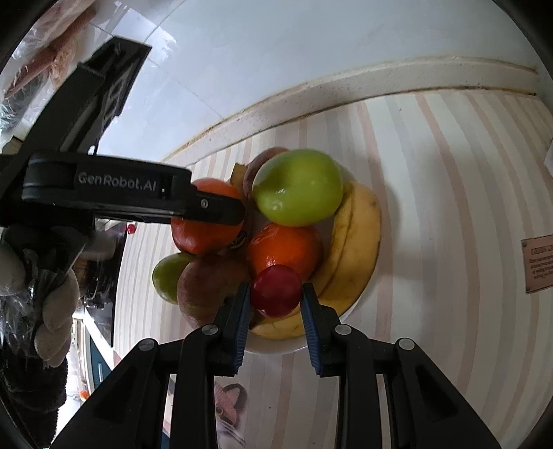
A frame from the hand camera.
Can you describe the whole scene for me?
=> A black gripper holds a small dark red round item between its two fingers, above a dish filled with fruit in green, orange-red, brown and yellow. The dish sits on a pale striped surface with a raised light edge, and there are glossy pale tiles behind it.
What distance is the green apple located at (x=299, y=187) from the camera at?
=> 12.6 centimetres
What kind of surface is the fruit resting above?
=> The fruit is in a light-coloured dish on a pale surface with soft stripes.
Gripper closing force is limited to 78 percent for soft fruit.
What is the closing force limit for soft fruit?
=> 78 percent
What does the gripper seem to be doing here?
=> It seems to be holding a small dark red round item over a bowl of fruit, either picking it up or putting it in.
